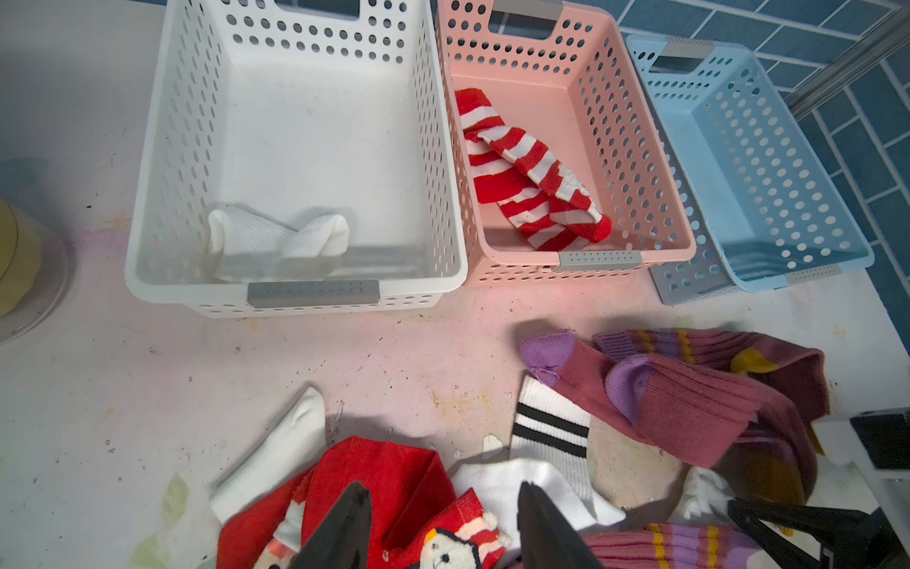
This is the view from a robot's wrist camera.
In standard image coordinates, is the x value of the white basket at (296, 296) less than half the image width?
A: yes
B: no
Answer: A: yes
To find the white basket at (296, 296) in a copy of this photo flipped top-to-bottom, should you look on the left or right?
A: left
B: right
Answer: A: left
